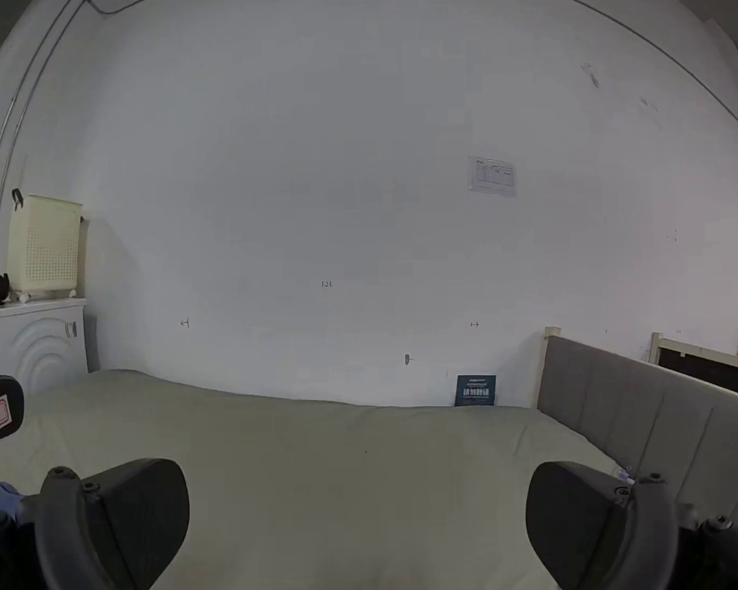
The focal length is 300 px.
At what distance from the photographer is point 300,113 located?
116.7 centimetres

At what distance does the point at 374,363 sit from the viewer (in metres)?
1.19

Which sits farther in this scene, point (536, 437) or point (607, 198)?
point (607, 198)

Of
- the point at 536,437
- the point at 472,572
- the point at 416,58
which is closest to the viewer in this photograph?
the point at 472,572

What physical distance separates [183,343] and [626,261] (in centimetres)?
218.0

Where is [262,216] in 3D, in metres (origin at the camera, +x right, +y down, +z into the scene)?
(-0.434, -0.329, 1.179)

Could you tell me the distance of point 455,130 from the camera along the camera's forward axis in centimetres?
117.8

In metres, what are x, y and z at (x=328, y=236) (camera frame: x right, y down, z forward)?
(-0.159, -0.231, 1.184)

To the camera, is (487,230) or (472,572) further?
(487,230)

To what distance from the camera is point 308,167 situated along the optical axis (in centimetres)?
117.6

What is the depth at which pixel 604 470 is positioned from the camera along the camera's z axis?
539mm

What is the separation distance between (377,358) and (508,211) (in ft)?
2.73

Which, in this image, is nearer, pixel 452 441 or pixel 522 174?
pixel 452 441

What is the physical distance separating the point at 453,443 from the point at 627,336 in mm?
1190

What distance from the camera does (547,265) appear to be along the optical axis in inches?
47.12

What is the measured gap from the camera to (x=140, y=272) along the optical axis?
1179 millimetres

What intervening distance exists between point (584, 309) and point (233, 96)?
192.1 centimetres

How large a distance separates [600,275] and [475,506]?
124.1cm

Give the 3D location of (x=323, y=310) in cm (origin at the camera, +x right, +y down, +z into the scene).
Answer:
(-17.8, 6.1, 118.9)

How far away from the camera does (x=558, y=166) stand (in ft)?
3.89

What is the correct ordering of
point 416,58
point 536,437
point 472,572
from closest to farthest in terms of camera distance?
point 472,572 → point 536,437 → point 416,58

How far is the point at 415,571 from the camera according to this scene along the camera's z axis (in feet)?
1.17

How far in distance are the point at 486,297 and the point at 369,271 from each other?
493 millimetres
